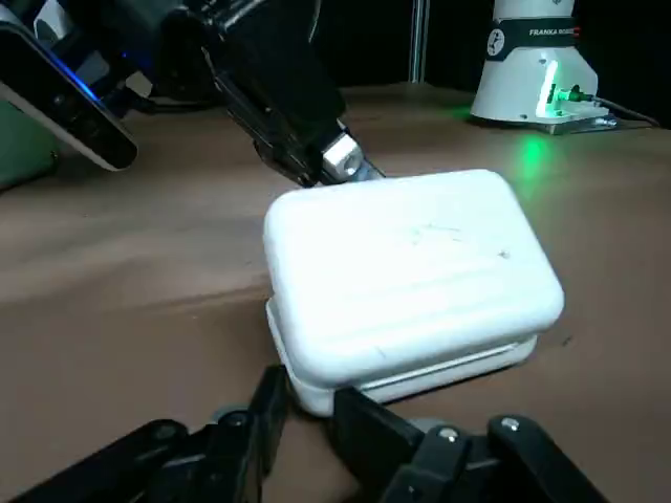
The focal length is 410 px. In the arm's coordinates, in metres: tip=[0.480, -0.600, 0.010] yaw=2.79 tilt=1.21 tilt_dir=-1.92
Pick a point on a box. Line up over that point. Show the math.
Box: pixel (409, 279)
Where the gripper would land: (315, 389)
Gap right in the image ≈ 0.036 m
Gap up in the image ≈ 0.016 m
Image right, in the arm's axes = (cos(yaw), sin(yaw)) = (cos(2.79), sin(2.79)) = (-0.939, 0.344)
Image up, in the arm's axes = (-sin(yaw), cos(yaw)) = (-0.344, -0.939)
Move = gap right · image right + gap up · image up = 0.036 · (-0.939, 0.344) + 0.016 · (-0.344, -0.939) = (-0.039, -0.003) m
Target = tip + move = (0.480, -0.600) + (-0.039, -0.003) = (0.441, -0.603) m
Distance to move = √((-0.039)² + (-0.003)²) = 0.039 m
Lined up already (within 0.02 m)? 0.039 ≥ 0.02, so no
